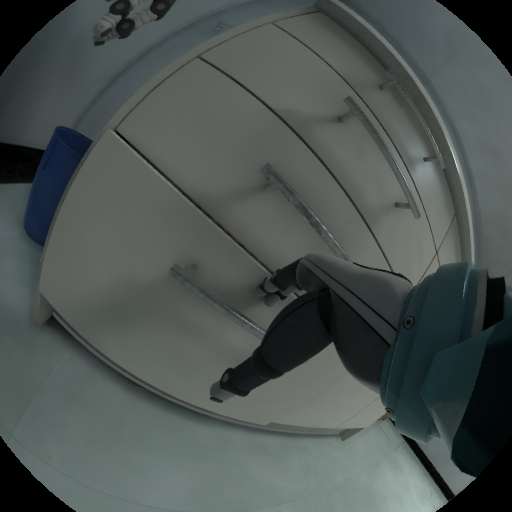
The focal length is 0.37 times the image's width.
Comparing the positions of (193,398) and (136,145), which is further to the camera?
(193,398)

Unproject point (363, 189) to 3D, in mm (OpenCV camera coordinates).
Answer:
(151, -94, 224)

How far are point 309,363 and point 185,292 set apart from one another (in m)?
0.233

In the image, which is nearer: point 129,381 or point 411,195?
point 411,195

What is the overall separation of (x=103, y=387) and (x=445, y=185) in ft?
2.947

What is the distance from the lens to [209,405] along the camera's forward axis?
0.897ft

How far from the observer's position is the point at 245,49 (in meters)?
0.144

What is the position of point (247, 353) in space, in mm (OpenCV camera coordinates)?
(-12, 140, 246)

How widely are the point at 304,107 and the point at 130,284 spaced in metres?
0.310

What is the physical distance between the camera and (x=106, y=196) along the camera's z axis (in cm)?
16.0

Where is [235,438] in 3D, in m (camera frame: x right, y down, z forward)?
(-0.061, 0.541, 0.370)

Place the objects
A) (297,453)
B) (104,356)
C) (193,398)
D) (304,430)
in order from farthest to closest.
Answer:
1. (304,430)
2. (297,453)
3. (104,356)
4. (193,398)

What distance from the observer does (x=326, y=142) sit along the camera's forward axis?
19.9 centimetres

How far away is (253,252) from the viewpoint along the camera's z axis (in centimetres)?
22.3

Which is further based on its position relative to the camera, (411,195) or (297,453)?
(297,453)

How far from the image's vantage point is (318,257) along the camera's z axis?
11.3 centimetres

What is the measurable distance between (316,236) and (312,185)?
64 millimetres

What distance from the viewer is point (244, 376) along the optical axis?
9.4 cm

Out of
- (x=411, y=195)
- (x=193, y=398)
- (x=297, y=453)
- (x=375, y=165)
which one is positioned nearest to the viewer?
(x=411, y=195)

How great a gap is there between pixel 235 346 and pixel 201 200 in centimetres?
19.4

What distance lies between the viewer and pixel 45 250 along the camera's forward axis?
164 millimetres

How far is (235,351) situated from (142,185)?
241 millimetres

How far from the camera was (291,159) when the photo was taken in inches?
7.87
